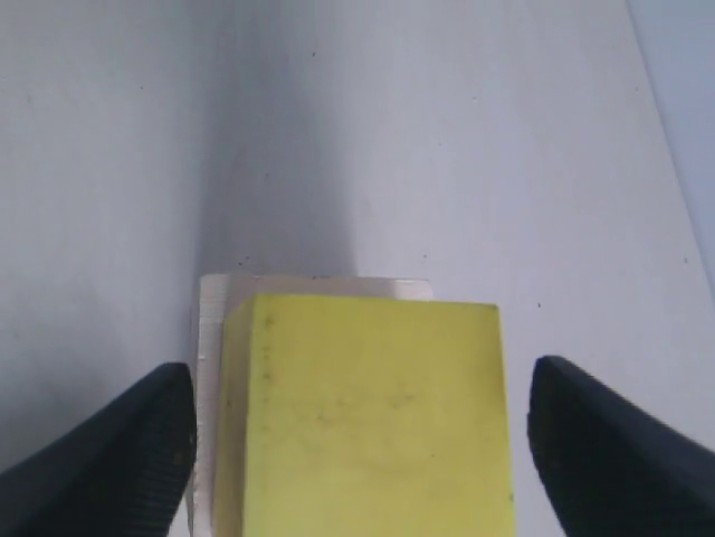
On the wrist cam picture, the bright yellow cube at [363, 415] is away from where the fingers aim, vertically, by 0.2 cm down.
